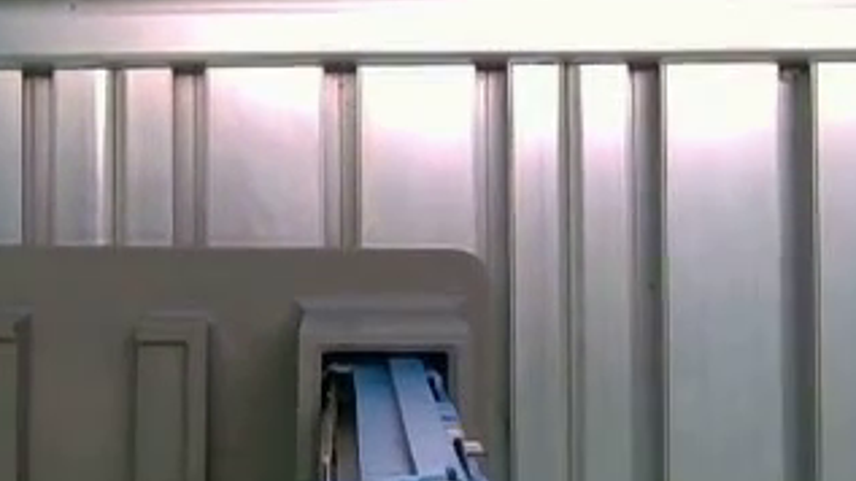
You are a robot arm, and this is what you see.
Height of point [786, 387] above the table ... 0.00 m
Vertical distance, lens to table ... 0.28 m
